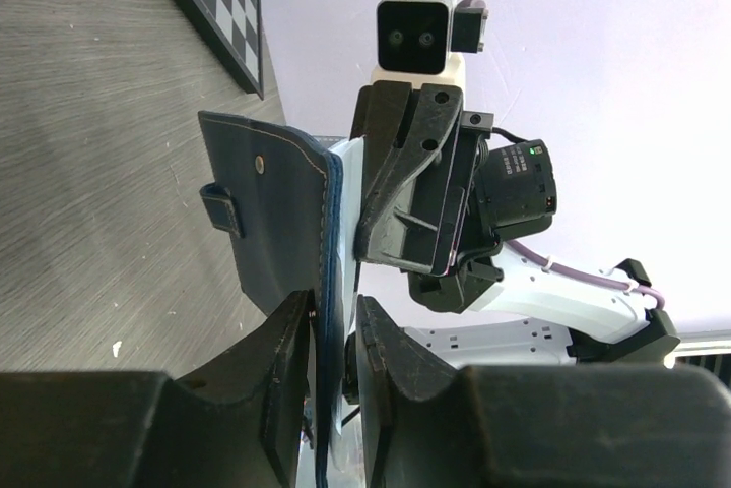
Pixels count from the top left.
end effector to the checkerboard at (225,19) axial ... 39.7 centimeters
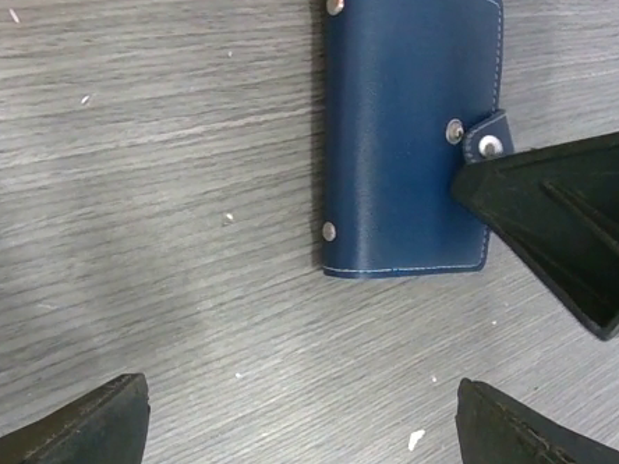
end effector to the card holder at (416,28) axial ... 12.3 centimeters
